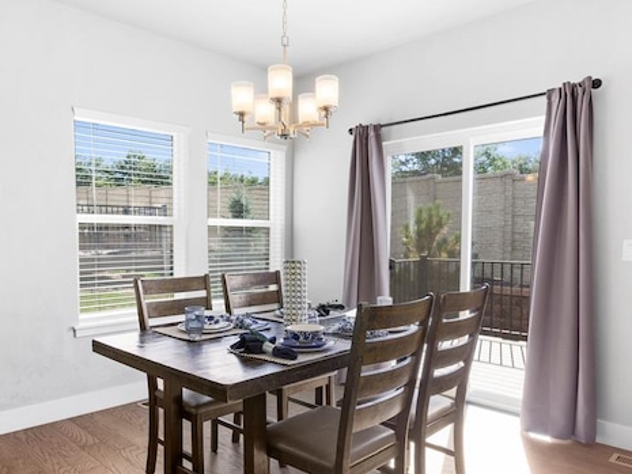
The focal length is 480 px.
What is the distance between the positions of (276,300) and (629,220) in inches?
85.3

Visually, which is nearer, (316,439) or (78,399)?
(316,439)

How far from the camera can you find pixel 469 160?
146 inches

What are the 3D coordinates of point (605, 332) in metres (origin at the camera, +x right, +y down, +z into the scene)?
(1.75, 0.58, 3.05)

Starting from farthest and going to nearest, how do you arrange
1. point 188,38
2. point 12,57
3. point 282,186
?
point 282,186 > point 188,38 > point 12,57

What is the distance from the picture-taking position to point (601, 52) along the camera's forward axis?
3024mm

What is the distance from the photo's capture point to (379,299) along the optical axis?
8.22 feet

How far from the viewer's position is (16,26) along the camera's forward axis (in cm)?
297

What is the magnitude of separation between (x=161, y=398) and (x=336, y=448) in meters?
1.07

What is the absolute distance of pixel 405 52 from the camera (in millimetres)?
3950

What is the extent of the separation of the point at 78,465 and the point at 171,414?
0.85 meters

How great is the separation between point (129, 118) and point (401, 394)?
112 inches

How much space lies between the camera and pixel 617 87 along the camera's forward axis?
9.77 ft

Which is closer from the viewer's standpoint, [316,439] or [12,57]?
[316,439]

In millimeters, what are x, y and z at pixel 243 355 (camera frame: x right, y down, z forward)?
(-286, 465, 1886)

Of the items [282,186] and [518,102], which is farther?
[282,186]

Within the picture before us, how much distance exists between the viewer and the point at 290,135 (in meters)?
2.46

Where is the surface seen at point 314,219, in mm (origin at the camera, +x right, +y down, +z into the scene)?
(-19, -172, 4671)

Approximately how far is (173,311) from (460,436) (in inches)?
62.0

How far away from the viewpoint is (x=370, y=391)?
1.69 m

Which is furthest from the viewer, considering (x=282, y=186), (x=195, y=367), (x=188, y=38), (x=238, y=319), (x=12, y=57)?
(x=282, y=186)

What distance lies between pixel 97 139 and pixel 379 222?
228 cm

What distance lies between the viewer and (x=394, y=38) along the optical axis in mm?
3839
